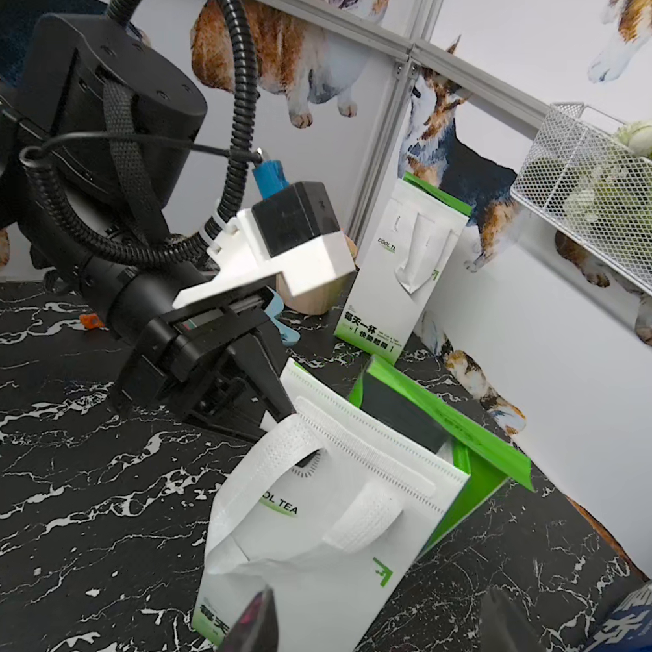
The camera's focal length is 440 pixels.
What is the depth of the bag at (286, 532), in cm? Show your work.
Physical size ≈ 12.2 cm
Edge pixels: (219, 488), (387, 597)
Apparent size = √((387 − 219)² + (597 − 488)²) = 200 px
Depth = focal length × physical size / apparent size = 440 × 12.2 / 200 = 26.8 cm
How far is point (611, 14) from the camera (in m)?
0.59
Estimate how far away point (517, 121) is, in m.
0.70
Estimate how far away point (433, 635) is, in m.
0.45
